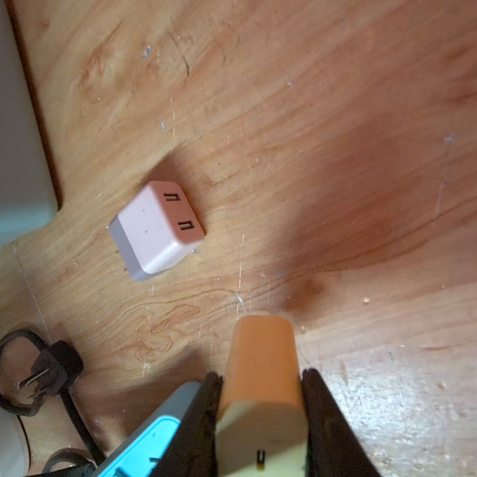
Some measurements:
gripper advance to level with the black plug at [56, 368] (inches): 4
lateral move to align with the black plug at [56, 368] (inches): 7 left
